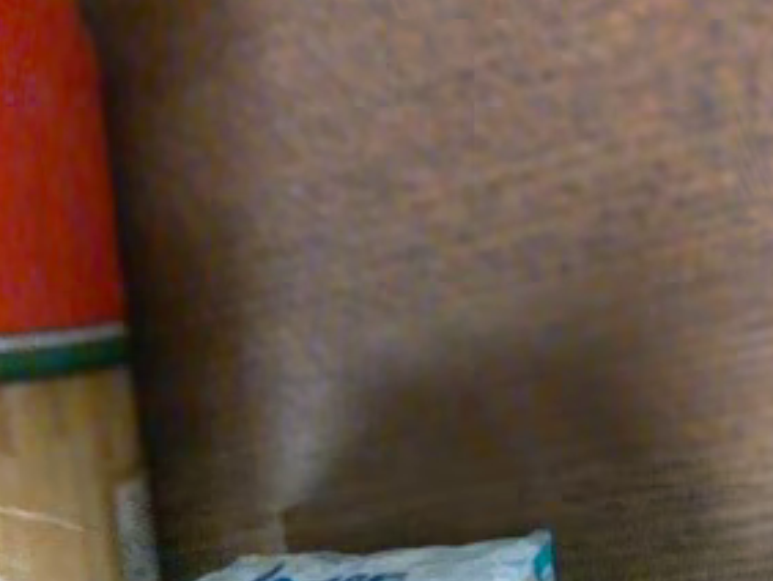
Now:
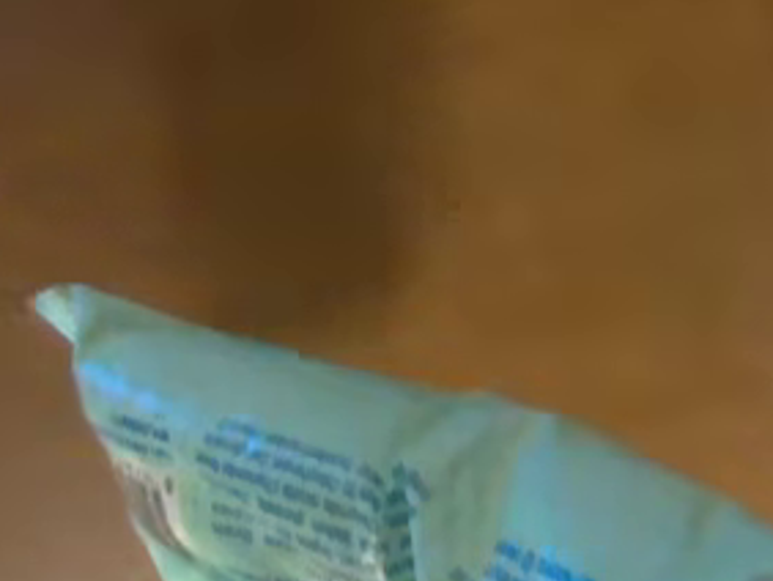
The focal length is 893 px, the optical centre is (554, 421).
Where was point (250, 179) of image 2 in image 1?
out of view
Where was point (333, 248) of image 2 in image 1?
out of view
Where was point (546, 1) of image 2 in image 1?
out of view
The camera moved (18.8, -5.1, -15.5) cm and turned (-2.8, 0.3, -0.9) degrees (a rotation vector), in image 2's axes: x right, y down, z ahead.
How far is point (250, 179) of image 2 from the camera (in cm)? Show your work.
Same point in image 1: out of view, so can't triangulate
Depth by eye ≈ 21.7 cm
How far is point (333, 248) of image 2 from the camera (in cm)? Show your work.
Same point in image 1: out of view, so can't triangulate
Depth by eye ≈ 21.6 cm
